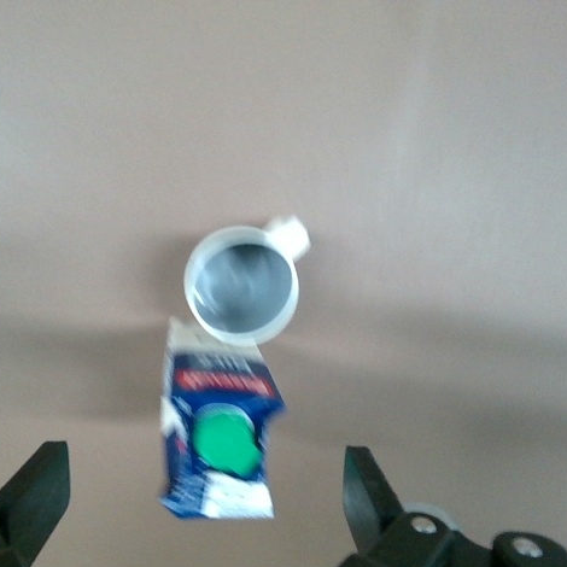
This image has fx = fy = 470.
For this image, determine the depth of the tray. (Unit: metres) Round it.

I can't find the tray in this picture.

What's the camera depth reading for the cup (metres)? Round it.

about 0.43 metres

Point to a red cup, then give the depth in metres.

The camera can't see the red cup from here.

